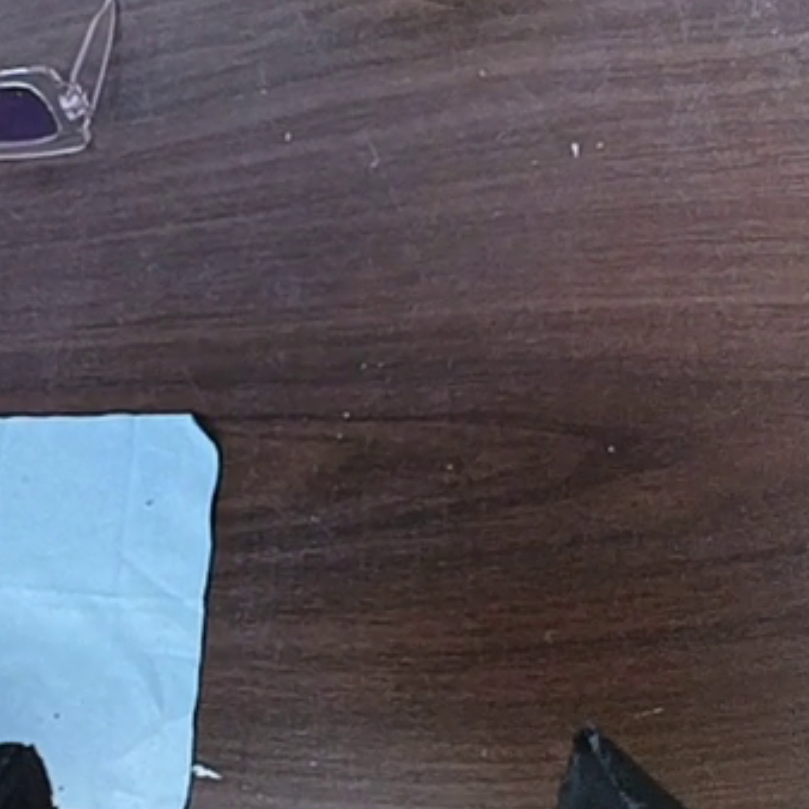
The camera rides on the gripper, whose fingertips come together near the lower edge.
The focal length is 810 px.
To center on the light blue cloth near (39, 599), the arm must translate left.
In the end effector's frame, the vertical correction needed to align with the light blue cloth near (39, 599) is 9.0 centimeters down.
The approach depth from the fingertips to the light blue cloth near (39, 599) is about 13.7 centimeters.
